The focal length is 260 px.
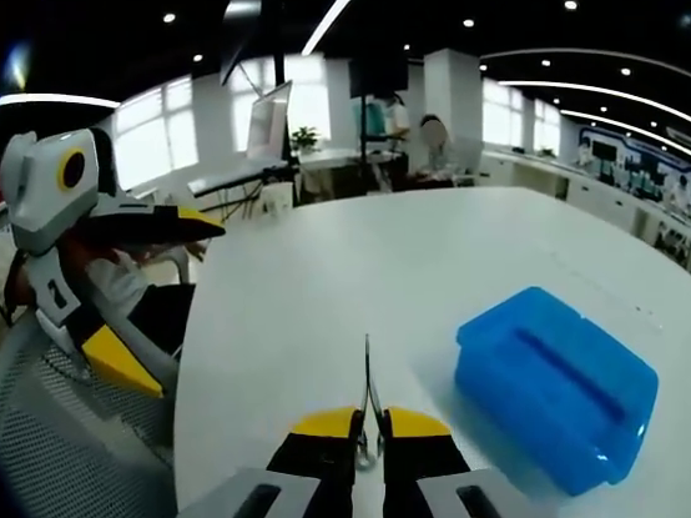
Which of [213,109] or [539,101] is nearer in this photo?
[213,109]

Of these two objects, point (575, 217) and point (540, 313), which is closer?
point (540, 313)

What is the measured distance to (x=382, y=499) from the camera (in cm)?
10.9

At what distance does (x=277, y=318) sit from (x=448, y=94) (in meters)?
4.26

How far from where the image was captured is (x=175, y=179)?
3696 mm

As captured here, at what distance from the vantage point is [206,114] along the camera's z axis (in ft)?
11.32

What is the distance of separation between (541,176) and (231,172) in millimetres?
3504

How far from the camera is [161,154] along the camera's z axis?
3.44 m

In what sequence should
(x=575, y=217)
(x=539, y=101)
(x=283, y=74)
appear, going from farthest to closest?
(x=539, y=101) → (x=283, y=74) → (x=575, y=217)

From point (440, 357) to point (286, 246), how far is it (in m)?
0.33

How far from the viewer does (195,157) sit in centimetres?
367.7

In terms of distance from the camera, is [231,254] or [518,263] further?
[231,254]

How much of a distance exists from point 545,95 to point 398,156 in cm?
490.4

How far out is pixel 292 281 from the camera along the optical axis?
1.152 feet

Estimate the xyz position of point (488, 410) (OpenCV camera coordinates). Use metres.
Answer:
(0.104, 0.110, 0.151)

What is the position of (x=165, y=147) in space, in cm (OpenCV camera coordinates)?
(-307.2, -193.5, 342.2)

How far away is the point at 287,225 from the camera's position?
56.6 cm

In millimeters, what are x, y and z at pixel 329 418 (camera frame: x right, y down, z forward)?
(-7, 60, 87)

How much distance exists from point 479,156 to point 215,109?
3957 millimetres

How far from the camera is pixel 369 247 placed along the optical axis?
425 millimetres

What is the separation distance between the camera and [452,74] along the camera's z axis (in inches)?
120.62

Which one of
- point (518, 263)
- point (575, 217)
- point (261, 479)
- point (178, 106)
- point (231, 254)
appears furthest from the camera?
point (178, 106)

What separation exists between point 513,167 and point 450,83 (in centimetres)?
179.5
